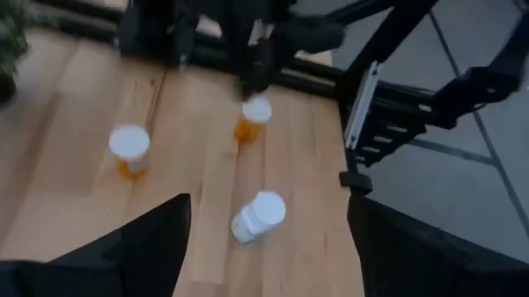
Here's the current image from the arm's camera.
Suppose an object were set at the exact midpoint of the small white-capped medicine bottle at 128,141 and the white bottle at 260,216. Would it show up left of the small white-capped medicine bottle at 128,141 in the image?
no
To shift a zoomed-in viewing window from the small white-capped medicine bottle at 128,141 over to the white bottle at 260,216, would the window move right or left?
right
